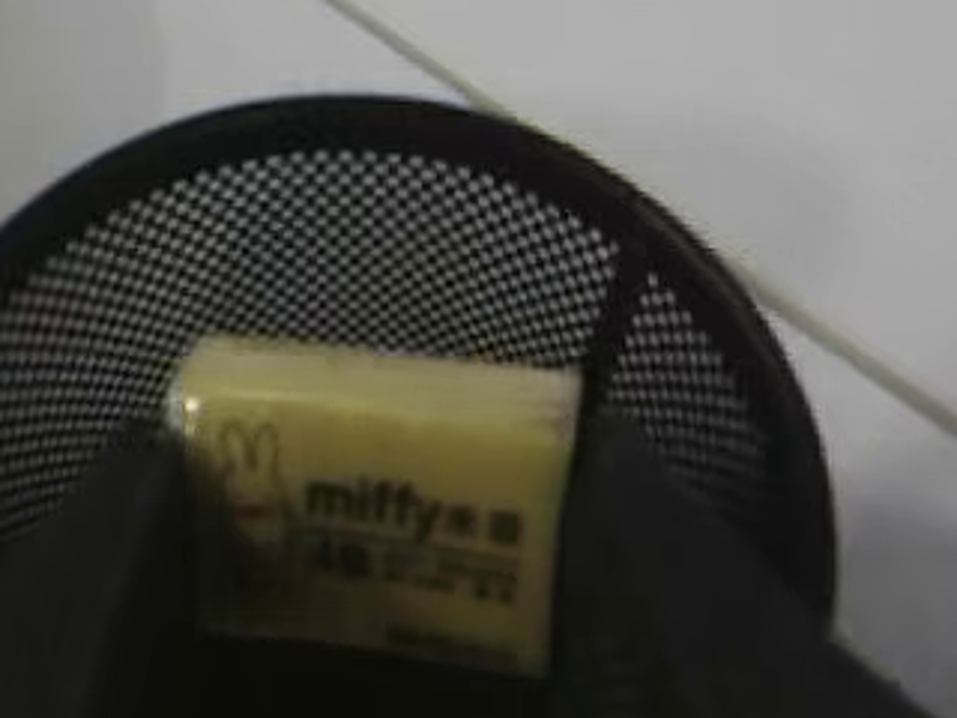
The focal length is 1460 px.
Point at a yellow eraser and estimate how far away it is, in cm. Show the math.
Location: (381, 501)
Edge pixels: (342, 645), (379, 354)
Span in pixels = sqrt((379 - 342)^2 + (645 - 354)^2) = 293 px
True span: about 2.3 cm
Distance = focal length * true span / span in pixels = 1460 * 2.3 / 293 = 11.5 cm
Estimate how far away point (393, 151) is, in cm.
15.5
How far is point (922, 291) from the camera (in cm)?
25.5
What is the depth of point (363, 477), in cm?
11.1
